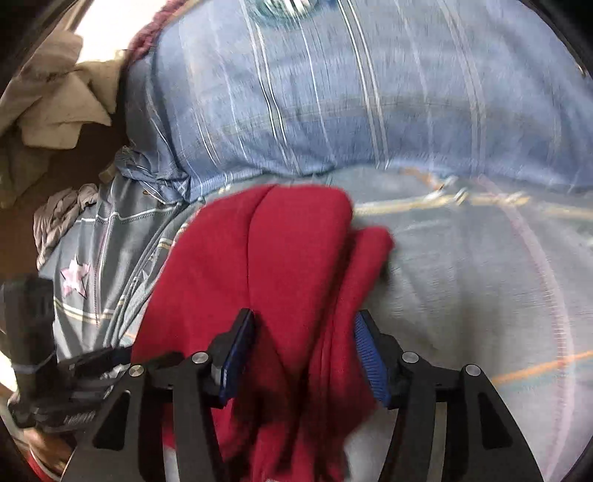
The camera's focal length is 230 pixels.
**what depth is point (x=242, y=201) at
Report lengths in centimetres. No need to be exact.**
Somewhere near 19 cm.

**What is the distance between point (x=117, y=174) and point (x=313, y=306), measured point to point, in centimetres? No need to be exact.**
Around 55 cm.

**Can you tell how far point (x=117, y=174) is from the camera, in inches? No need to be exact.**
I'd say 15 in.

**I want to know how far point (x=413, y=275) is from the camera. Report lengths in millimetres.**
I'd say 173 mm.

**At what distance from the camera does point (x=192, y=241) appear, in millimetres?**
Depth: 170 mm.

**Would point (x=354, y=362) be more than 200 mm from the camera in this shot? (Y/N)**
N

